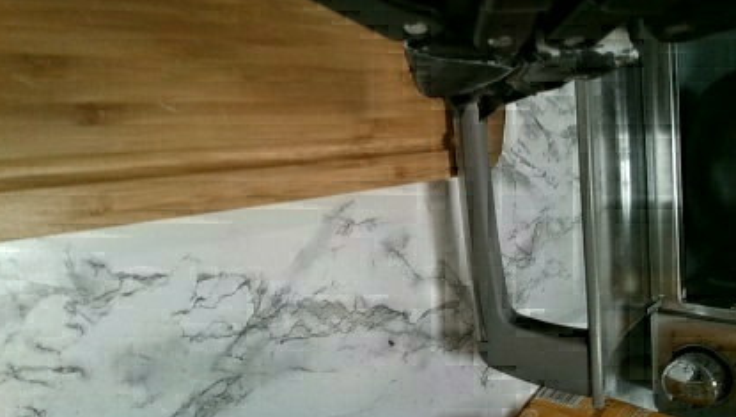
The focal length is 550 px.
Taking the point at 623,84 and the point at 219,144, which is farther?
the point at 623,84

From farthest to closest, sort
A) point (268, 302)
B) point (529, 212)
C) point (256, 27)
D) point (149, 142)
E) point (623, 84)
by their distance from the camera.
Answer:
1. point (623, 84)
2. point (529, 212)
3. point (268, 302)
4. point (256, 27)
5. point (149, 142)

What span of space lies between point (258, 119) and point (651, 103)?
29.4cm

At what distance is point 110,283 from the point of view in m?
0.20

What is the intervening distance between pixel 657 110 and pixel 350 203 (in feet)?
0.81

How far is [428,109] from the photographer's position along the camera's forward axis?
0.27m

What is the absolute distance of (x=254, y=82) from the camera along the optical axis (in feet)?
0.69

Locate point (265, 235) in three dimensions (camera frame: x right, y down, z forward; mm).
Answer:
(-44, 11, 237)

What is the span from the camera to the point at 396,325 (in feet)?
0.94

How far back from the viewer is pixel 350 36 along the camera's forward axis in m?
0.24

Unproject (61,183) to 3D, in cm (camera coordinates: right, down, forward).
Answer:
(-9.5, -0.8, 17.1)

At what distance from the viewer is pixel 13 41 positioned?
162 millimetres

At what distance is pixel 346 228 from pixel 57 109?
0.436 feet

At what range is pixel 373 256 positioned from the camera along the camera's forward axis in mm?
275

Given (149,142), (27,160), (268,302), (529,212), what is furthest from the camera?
(529,212)

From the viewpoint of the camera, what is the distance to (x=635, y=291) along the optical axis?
39.9 centimetres

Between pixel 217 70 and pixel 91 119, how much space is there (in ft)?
0.15

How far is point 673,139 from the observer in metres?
0.38

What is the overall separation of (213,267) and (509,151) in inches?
8.01

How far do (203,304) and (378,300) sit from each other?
3.61 inches

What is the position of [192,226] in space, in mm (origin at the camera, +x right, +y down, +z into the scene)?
(-69, 7, 217)

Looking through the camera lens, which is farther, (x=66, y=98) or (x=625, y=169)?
(x=625, y=169)

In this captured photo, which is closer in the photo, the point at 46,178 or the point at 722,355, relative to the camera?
the point at 46,178
